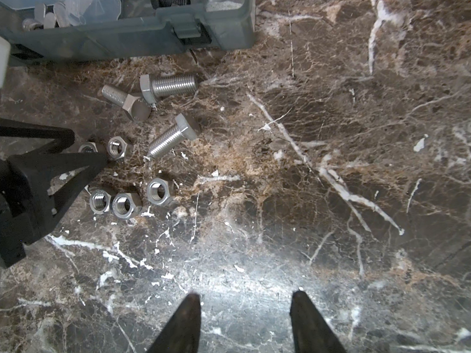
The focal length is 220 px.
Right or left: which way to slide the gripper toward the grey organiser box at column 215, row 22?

left

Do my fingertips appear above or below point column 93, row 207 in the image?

below

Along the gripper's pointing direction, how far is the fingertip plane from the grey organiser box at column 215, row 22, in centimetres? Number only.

13

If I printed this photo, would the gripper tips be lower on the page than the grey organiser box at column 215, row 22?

yes

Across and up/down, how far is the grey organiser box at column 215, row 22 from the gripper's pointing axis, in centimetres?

2 left, 12 up

